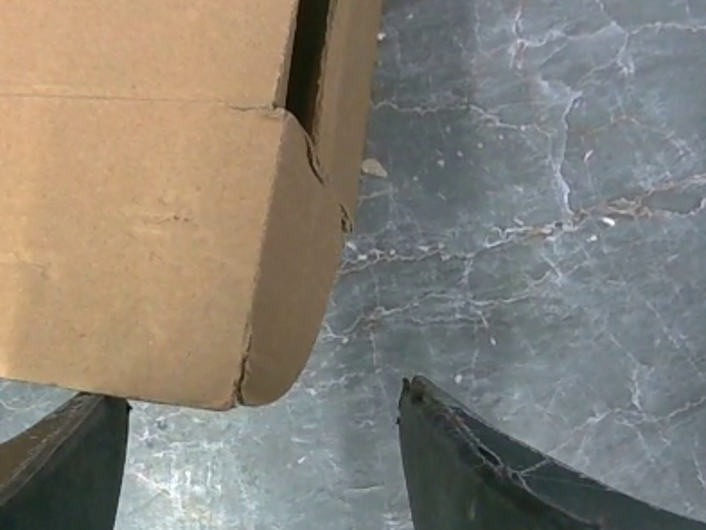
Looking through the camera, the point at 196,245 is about 13.2 cm away.
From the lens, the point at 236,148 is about 13.5 cm away.
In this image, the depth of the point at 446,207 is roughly 23.5 cm.
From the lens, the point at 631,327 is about 22.4 cm away.
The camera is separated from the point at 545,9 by 24.2 cm.
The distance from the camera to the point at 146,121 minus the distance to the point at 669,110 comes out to -9.4 cm.
